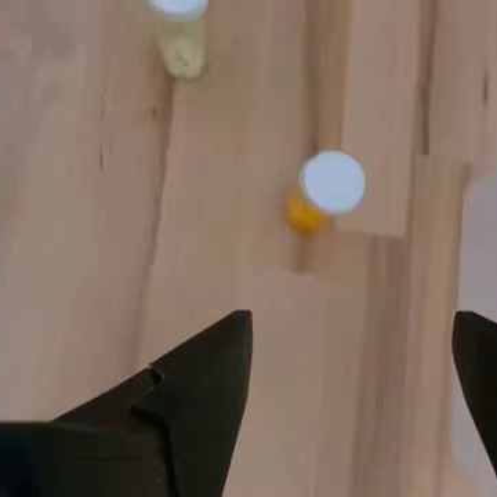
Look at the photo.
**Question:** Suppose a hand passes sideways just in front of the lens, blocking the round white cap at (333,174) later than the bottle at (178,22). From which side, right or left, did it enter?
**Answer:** left

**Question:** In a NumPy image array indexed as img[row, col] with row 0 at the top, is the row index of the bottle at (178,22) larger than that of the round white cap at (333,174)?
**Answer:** no

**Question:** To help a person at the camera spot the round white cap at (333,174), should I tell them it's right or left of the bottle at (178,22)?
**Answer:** right

